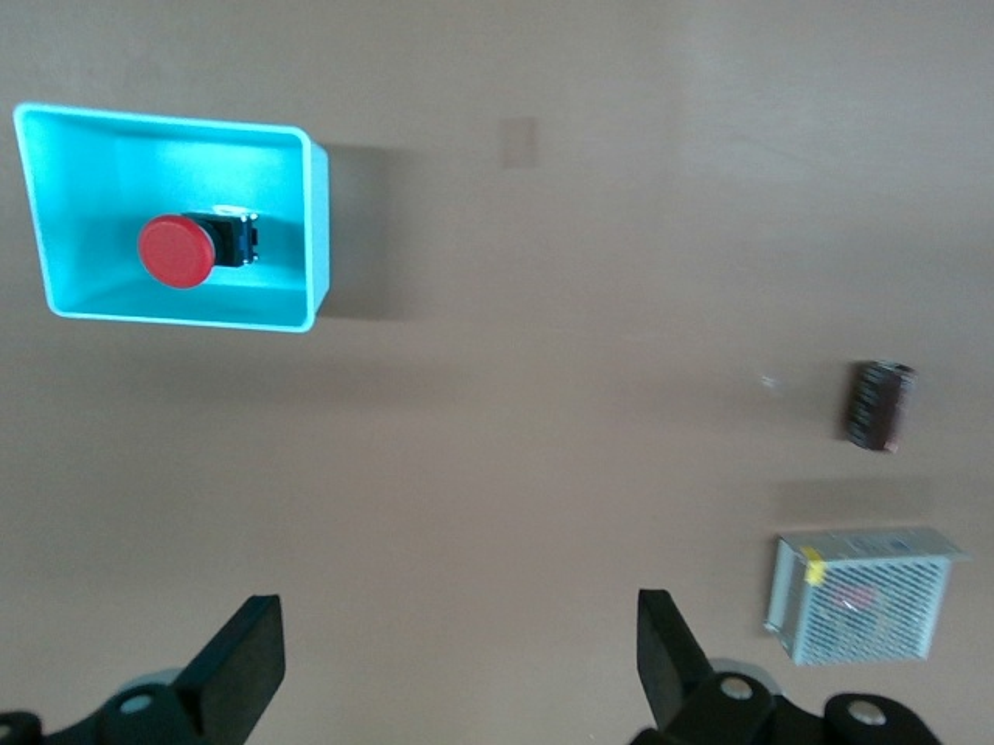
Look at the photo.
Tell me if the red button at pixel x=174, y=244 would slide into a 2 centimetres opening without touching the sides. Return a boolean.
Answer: False
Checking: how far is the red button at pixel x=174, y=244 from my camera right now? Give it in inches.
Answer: 12.2
